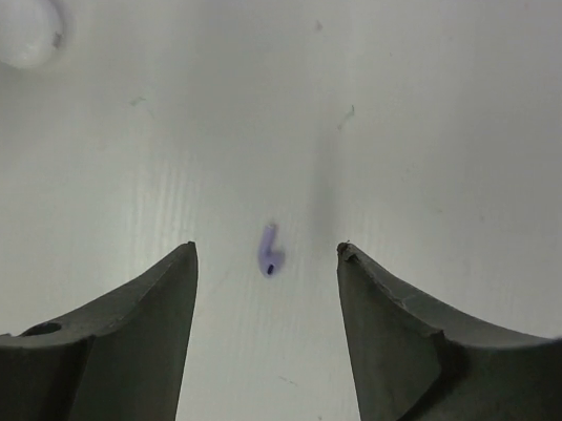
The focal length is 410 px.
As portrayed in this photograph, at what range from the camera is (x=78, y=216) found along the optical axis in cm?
27.2

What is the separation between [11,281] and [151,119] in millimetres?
151

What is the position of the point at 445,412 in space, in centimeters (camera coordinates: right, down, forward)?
(2.6, 3.1, 6.4)

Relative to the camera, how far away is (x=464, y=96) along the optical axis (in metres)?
0.25

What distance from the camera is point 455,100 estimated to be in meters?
0.25

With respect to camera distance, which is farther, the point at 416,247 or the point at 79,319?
the point at 416,247

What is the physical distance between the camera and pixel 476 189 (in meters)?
0.26

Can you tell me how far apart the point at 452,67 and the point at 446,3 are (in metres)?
0.04

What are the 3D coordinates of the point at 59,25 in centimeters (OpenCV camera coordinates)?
(-14.1, -11.8, 25.5)

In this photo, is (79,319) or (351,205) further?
(351,205)

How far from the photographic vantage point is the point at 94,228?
273mm

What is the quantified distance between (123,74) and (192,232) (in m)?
0.11

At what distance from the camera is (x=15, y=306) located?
0.28m

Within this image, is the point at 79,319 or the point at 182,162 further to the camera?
the point at 182,162

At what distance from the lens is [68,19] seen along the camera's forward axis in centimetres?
26.1

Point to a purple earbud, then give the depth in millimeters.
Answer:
(270, 251), 267 millimeters

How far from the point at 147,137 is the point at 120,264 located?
8.7 cm

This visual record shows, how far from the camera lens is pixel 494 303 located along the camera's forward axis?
264 millimetres
